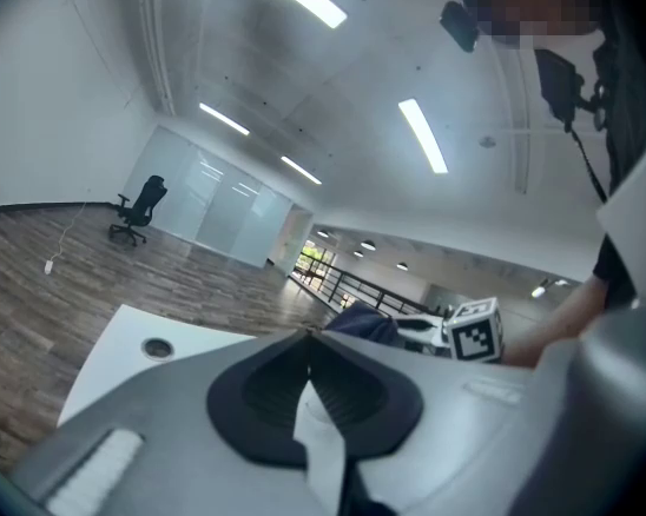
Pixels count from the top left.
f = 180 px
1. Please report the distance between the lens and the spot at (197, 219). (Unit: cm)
354.8
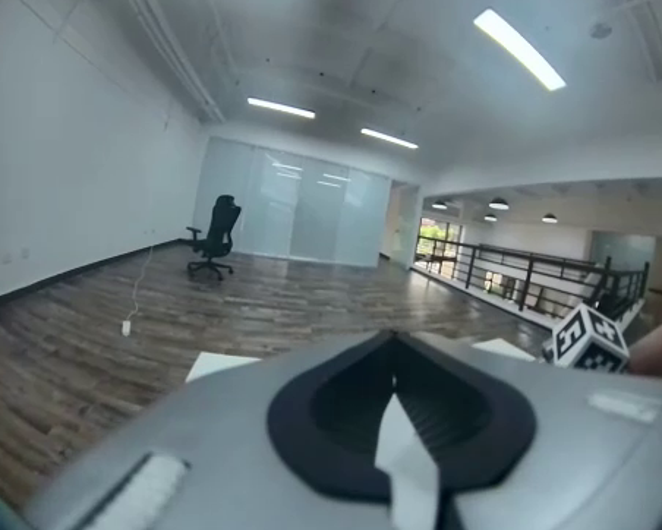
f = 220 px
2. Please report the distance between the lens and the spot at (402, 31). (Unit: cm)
174.6
